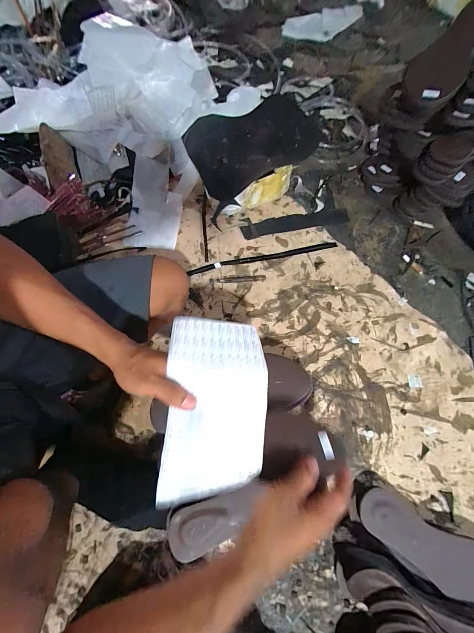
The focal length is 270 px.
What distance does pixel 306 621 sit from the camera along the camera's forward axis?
438mm

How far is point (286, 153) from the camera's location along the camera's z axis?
50.5 cm

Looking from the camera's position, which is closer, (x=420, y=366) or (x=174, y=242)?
(x=420, y=366)

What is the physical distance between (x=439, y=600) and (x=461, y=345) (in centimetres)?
40.3

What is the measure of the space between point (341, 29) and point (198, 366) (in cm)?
110.7

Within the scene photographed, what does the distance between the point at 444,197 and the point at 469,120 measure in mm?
157

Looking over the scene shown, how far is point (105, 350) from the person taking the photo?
326 mm

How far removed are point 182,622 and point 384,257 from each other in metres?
0.64

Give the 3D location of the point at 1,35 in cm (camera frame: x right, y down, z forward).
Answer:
(-63.9, -76.0, 67.1)

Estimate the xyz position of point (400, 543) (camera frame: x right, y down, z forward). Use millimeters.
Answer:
(247, 341, 434)

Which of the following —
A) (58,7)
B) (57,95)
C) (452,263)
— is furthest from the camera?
(58,7)

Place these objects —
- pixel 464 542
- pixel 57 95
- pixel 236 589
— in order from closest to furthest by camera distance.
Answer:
pixel 236 589, pixel 464 542, pixel 57 95

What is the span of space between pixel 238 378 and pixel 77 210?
539 millimetres

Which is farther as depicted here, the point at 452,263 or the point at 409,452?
the point at 452,263

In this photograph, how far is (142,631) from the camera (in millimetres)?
248

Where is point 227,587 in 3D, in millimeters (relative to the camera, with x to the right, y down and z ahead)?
(-10, 247, 262)

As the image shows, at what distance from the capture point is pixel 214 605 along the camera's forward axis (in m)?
0.26

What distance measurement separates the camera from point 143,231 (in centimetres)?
61.4

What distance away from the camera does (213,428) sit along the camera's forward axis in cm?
33.7

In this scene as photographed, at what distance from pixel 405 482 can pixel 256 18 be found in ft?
4.10

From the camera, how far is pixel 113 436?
1.656 ft

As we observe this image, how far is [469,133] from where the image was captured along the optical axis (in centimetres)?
45.0

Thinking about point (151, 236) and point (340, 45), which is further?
point (340, 45)
